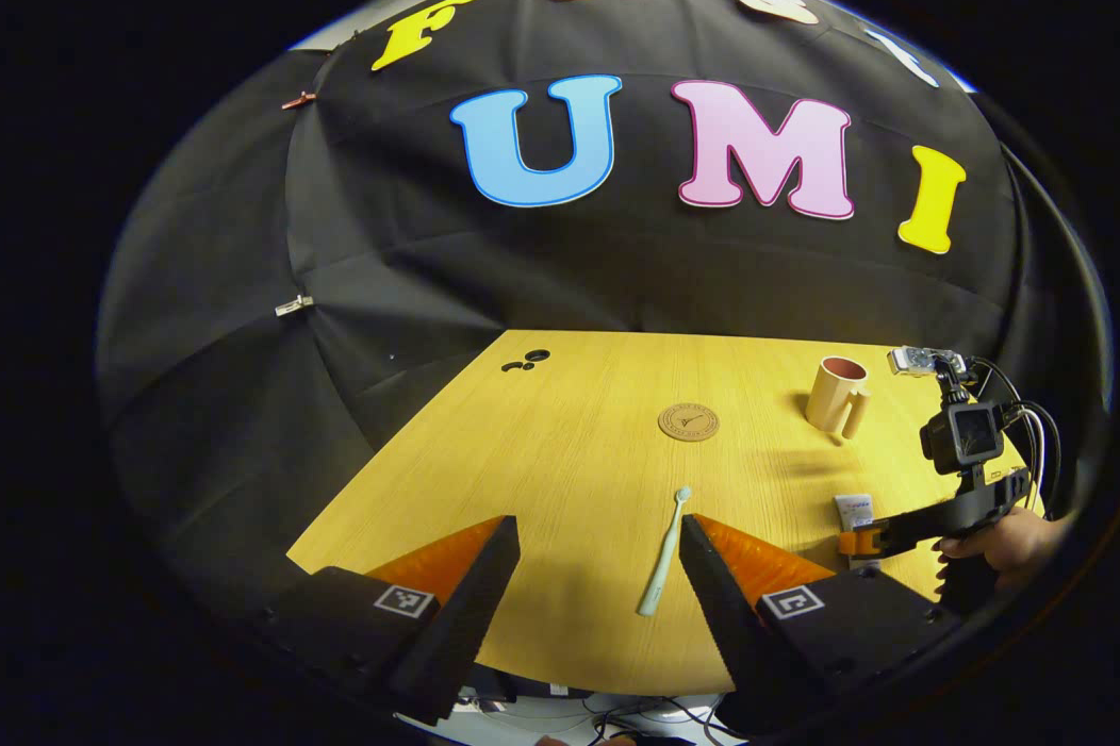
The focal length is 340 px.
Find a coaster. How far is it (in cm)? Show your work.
Pixel: (688, 421)
Opposite edges: (657, 422), (719, 422)
Size in pixels = 719 − 657 = 62 px
Physical size ≈ 9.2 cm
Distance from the camera = focal length × physical size / size in pixels = 340 × 9.2 / 62 = 50.5 cm
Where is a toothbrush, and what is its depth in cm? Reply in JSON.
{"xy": [665, 554], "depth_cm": 28.1}
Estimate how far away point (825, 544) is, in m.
0.26
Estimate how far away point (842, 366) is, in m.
0.42
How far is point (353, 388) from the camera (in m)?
0.63
